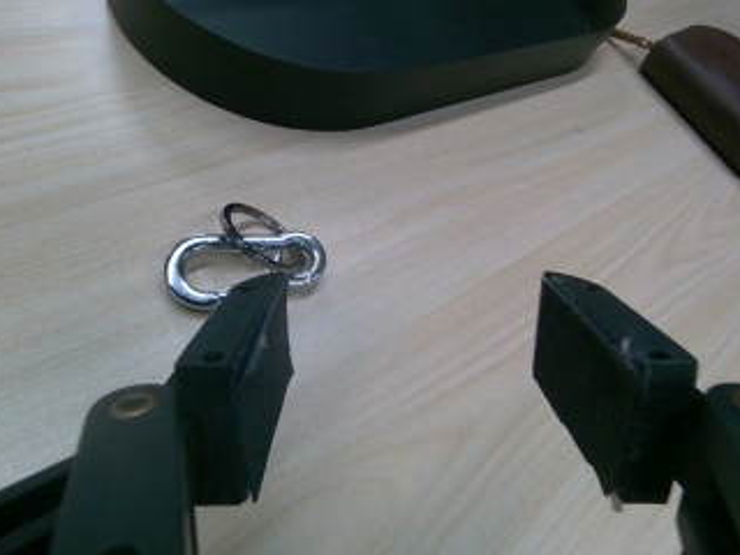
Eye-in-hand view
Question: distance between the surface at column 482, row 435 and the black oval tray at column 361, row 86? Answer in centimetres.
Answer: That's roughly 13.0 cm.

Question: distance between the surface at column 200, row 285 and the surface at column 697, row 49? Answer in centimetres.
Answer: That's roughly 32.2 cm.

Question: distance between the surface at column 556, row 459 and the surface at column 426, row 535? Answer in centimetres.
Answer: That's roughly 5.2 cm.

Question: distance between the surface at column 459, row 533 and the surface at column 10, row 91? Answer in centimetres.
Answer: That's roughly 19.7 cm.

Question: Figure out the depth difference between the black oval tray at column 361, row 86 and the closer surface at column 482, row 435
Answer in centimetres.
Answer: Close to 2.8 cm.

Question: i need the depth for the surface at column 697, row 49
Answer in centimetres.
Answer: The depth is 30.1 cm.

